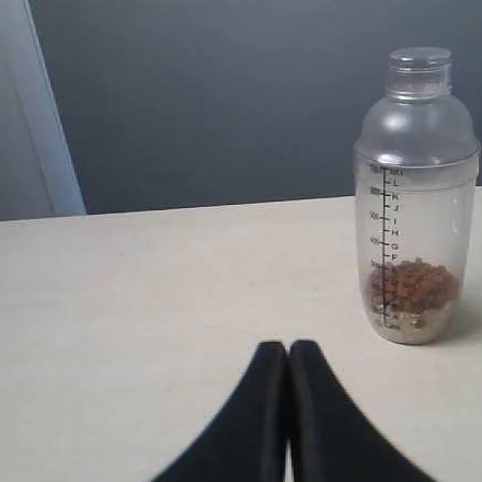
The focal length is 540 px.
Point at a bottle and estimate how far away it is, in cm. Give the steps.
Position in the image: (414, 197)
Endpoints: (417, 48), (417, 344)
Size in the image = 344 - 48 = 296 px
Actual size ~ 22.3 cm
Distance = focal length * actual size / size in the image = 540 * 22.3 / 296 = 40.7 cm
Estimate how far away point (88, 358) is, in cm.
45.3
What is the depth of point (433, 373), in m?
0.407
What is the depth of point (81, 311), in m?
0.519
